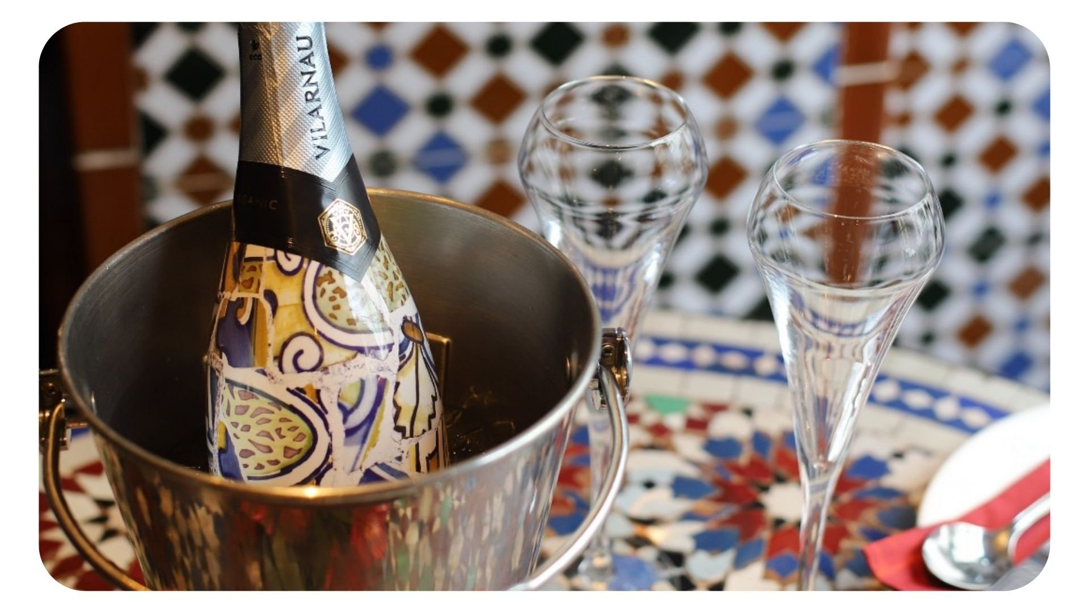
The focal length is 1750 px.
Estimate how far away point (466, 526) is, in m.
0.571
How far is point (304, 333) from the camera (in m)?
0.637
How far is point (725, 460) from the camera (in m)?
0.826
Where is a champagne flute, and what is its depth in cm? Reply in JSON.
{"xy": [614, 208], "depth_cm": 71.3}
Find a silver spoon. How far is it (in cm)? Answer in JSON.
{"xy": [978, 549], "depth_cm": 75.6}
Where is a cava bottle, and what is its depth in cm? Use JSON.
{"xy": [312, 294], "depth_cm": 63.9}
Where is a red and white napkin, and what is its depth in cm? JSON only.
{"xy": [989, 515], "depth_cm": 77.7}
